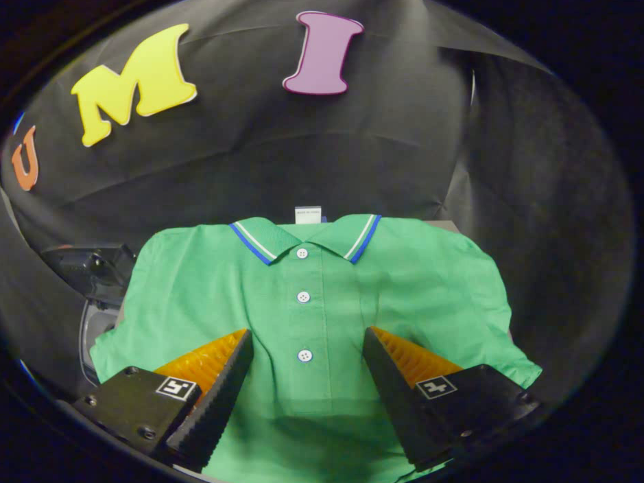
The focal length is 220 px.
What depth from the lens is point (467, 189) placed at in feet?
1.585

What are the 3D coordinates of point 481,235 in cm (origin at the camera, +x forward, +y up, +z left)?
(48.2, 2.0, -43.1)

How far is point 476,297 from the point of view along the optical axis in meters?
0.143

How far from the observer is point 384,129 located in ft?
1.499

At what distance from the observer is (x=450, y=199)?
1.798ft

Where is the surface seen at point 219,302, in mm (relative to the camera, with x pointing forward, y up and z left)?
(141, -50, 73)

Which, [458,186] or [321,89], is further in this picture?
[458,186]

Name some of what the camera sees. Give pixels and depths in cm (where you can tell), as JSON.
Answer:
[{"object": "washing machine", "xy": [96, 284]}, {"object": "green polo shirt", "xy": [305, 298], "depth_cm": 14.4}, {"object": "black cloth wall", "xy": [278, 154], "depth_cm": 50.4}, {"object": "small white tag", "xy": [308, 214]}]

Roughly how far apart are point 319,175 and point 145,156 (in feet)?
1.584

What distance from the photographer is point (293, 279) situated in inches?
6.12

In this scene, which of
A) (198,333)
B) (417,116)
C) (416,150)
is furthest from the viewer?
(416,150)

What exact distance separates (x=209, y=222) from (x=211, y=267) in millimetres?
538

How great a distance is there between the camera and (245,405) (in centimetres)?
8.8

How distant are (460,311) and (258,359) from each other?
0.147m

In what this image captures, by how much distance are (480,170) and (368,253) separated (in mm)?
485

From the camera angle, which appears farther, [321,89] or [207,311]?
[321,89]

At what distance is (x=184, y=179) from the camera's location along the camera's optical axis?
47.8cm

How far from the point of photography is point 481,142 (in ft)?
1.216
